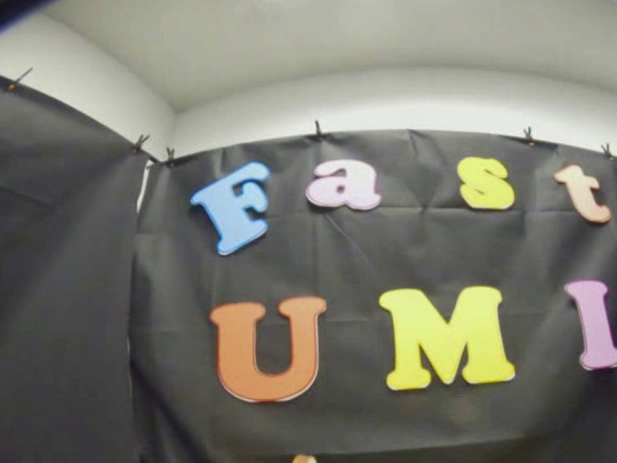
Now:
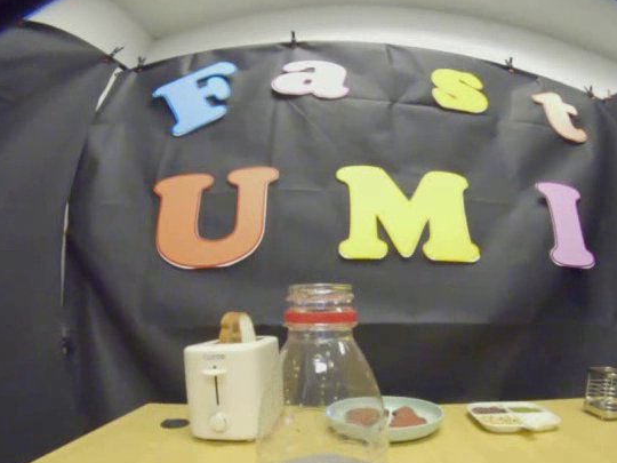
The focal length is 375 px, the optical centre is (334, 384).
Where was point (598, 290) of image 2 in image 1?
out of view
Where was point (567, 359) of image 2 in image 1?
[596, 454]
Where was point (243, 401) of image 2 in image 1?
out of view
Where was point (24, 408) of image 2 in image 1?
out of view
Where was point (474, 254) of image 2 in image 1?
[510, 372]
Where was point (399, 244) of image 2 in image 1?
[441, 371]
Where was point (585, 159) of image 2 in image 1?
[610, 241]
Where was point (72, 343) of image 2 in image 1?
[147, 459]
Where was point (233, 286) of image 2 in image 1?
[294, 418]
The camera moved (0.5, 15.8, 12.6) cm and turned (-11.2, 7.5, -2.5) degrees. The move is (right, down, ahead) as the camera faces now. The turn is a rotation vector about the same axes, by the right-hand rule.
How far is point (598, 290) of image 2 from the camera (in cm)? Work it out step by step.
Same point in image 1: out of view, so can't triangulate
Depth ≈ 84.0 cm
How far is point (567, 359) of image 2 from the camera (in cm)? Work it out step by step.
Same point in image 1: (596, 454)
Lens distortion: too large to triangulate
Depth ≈ 86.4 cm
